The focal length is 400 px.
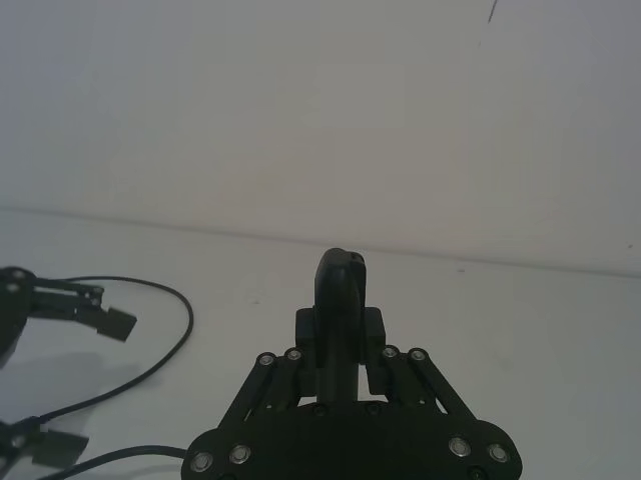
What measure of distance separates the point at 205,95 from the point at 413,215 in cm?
32.3

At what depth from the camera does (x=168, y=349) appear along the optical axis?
1.314ft

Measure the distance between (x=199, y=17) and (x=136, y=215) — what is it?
32.0 centimetres

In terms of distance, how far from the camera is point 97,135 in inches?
22.83

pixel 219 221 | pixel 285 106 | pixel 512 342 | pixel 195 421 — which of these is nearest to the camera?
pixel 195 421

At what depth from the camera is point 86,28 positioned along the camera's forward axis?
0.507m

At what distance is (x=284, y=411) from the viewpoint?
112 mm

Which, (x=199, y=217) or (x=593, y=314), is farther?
(x=199, y=217)

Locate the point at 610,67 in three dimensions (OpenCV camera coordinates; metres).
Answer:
(0.316, -0.187, 0.422)

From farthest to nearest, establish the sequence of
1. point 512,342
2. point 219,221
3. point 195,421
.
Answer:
point 219,221, point 512,342, point 195,421

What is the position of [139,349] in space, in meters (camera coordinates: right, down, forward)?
(-0.182, 0.112, 0.401)

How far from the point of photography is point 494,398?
0.343 m

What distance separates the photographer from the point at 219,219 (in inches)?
24.05

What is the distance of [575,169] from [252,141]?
412 millimetres

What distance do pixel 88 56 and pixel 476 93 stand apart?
50.3 cm

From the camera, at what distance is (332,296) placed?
0.149 metres

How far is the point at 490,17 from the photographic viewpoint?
42.0 cm

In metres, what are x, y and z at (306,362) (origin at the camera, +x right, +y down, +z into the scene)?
(-0.004, 0.046, 0.150)

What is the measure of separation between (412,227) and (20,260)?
0.546m

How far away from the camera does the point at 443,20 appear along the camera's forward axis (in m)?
0.428

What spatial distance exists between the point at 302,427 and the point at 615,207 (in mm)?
546

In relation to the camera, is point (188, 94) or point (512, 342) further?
point (188, 94)

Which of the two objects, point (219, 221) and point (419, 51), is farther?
point (219, 221)
